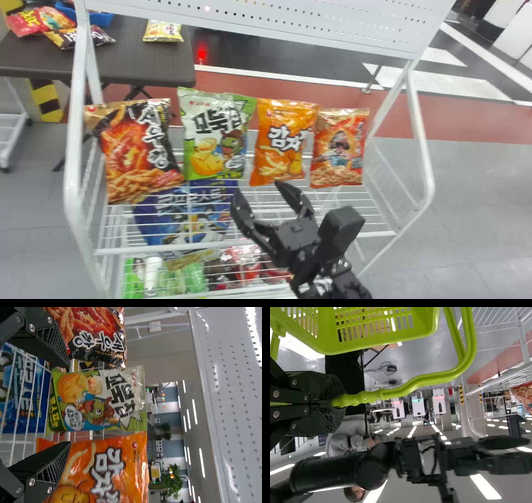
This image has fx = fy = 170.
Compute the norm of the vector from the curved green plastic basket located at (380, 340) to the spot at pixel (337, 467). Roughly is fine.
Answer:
29 centimeters
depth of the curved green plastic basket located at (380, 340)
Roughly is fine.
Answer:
35 centimeters
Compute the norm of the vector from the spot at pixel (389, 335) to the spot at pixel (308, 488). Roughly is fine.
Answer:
37 centimeters
